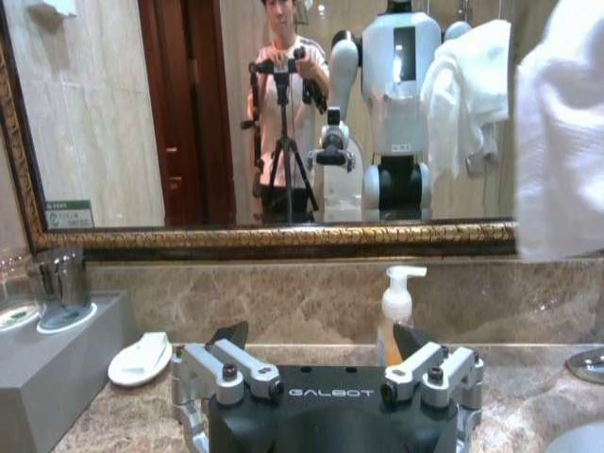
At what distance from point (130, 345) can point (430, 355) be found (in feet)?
1.974

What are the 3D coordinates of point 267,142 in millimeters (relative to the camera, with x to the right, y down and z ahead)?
(-207, -343, 1616)

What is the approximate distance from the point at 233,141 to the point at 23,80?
1.245 metres

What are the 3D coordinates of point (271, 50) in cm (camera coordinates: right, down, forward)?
(-18.7, -70.6, 161.4)

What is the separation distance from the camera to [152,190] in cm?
112.8

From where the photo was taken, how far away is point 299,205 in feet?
5.590

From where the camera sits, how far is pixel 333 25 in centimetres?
266.5

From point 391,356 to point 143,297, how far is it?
46.0 cm

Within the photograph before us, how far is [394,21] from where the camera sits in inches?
42.09

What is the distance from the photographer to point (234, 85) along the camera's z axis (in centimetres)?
184.1

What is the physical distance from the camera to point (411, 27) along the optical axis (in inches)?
41.68

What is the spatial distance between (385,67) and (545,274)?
0.761m

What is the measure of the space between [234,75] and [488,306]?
1695 millimetres

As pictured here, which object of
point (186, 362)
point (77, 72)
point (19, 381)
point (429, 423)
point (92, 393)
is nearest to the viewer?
point (429, 423)

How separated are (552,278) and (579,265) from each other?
0.145 ft

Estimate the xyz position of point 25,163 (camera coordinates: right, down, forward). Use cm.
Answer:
(-49.9, -8.5, 53.9)

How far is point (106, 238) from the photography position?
0.560 m

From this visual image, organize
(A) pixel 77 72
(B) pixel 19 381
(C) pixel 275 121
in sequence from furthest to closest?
(C) pixel 275 121 > (A) pixel 77 72 > (B) pixel 19 381

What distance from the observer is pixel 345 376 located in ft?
0.436

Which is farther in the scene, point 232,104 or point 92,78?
point 232,104

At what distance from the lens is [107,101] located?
90.5 centimetres

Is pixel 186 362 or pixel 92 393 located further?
pixel 92 393

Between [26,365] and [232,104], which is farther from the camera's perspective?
[232,104]
